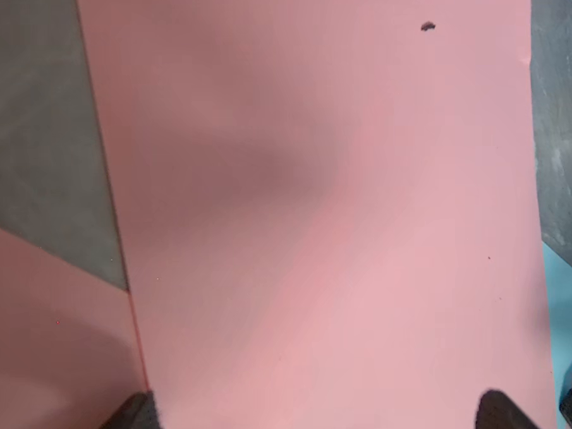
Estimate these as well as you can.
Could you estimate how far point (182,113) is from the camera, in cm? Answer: 10.8cm
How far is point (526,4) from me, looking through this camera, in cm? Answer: 20.6cm
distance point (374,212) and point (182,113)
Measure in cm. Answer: 7.4cm
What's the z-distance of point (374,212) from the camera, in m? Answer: 0.149m
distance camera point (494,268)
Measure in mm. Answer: 198mm
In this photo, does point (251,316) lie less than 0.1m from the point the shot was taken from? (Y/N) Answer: N
